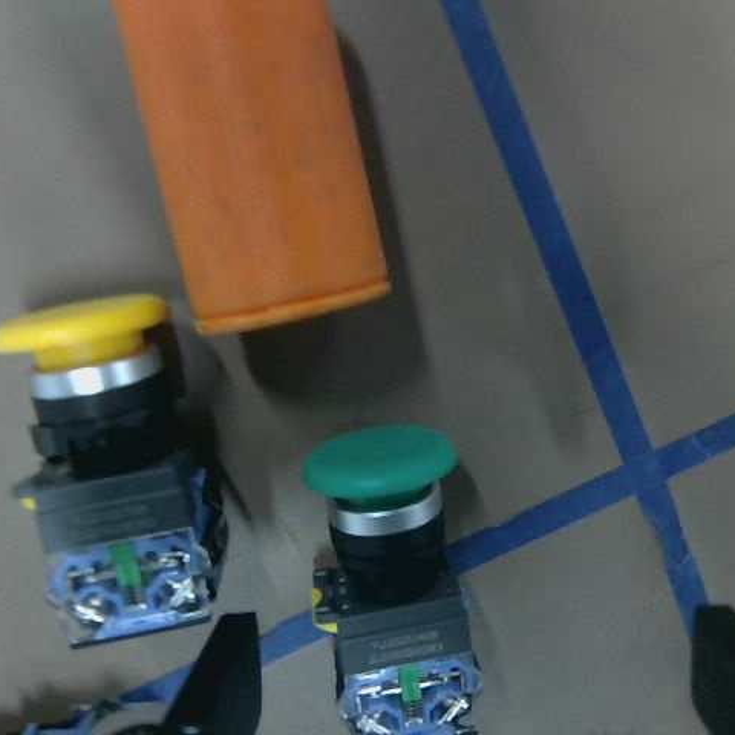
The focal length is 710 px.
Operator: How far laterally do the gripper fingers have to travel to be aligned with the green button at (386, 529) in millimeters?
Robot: 19 left
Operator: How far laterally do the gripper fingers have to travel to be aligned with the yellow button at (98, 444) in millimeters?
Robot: 84 left
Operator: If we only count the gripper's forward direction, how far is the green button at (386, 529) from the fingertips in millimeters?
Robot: 13
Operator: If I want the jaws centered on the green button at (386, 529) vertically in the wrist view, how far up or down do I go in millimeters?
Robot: 18 up
